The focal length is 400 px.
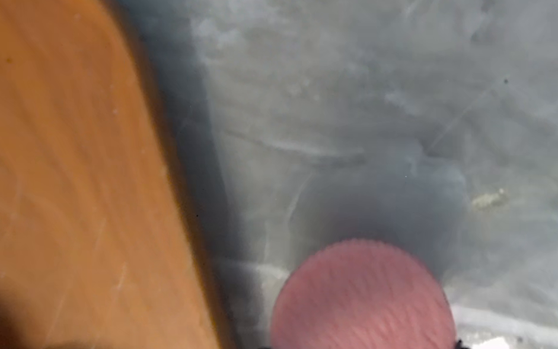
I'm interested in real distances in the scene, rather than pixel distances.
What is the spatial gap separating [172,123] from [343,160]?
4.5cm

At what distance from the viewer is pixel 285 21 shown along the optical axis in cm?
9.6

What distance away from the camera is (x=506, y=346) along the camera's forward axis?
0.105 meters

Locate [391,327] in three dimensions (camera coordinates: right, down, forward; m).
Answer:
(0.026, 0.032, 0.088)

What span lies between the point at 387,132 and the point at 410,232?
0.086ft

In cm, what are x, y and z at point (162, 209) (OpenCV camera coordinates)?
(-2.8, 0.8, 11.1)

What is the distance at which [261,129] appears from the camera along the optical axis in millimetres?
105

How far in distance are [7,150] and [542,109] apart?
5.32 inches

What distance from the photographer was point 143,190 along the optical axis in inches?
4.38

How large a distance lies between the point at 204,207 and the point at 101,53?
4.2cm

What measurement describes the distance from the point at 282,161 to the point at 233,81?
0.022 m

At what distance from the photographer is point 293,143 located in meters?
0.104

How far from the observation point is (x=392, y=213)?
0.336ft

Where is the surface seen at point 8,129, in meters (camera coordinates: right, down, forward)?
(-0.066, -0.011, 0.116)

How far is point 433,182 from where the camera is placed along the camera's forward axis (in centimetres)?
9.8

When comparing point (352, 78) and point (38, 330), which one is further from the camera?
point (38, 330)

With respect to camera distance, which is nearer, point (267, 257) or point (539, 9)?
point (539, 9)

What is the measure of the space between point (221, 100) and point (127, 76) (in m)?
0.021

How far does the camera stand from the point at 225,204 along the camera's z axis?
0.369ft

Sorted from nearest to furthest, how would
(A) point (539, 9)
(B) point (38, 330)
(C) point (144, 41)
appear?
1. (A) point (539, 9)
2. (C) point (144, 41)
3. (B) point (38, 330)

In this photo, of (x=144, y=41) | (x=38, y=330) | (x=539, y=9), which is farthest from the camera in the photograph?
(x=38, y=330)

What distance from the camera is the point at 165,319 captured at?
0.399ft
